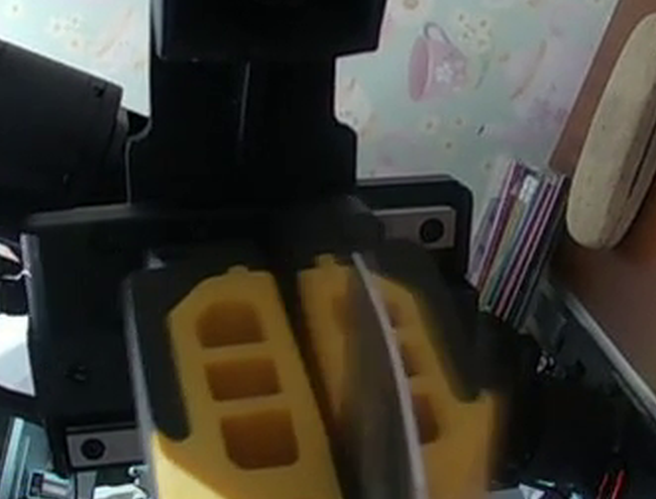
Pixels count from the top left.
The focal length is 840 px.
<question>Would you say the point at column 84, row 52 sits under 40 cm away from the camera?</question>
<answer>No</answer>
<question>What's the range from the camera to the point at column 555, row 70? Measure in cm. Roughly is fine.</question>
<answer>That's 70 cm.</answer>
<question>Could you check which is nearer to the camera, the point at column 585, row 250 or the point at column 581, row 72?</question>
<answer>That's the point at column 585, row 250.</answer>
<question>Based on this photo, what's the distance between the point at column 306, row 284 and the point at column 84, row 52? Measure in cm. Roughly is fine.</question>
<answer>I'd say 56 cm.</answer>
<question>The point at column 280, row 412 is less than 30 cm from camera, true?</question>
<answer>Yes</answer>
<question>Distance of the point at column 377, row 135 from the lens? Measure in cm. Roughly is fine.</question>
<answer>Estimated at 71 cm.</answer>
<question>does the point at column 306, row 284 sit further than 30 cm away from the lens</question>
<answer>No</answer>
